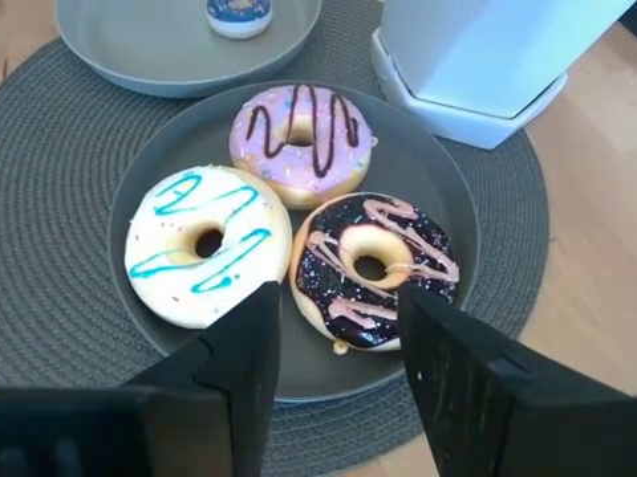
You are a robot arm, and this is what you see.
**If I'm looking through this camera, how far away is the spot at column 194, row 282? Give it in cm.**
From where the picture was taken, the spot at column 194, row 282 is about 19.8 cm away.

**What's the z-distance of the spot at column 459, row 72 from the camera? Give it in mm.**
In this image, the depth of the spot at column 459, row 72 is roughly 248 mm.

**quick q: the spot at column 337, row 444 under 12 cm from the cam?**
no

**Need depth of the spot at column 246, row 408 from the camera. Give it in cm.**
From the viewpoint of this photo, the spot at column 246, row 408 is 6.7 cm away.

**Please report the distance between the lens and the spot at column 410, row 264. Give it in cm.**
In camera coordinates, the spot at column 410, row 264 has a depth of 21.6 cm.

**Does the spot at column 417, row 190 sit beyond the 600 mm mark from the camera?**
no

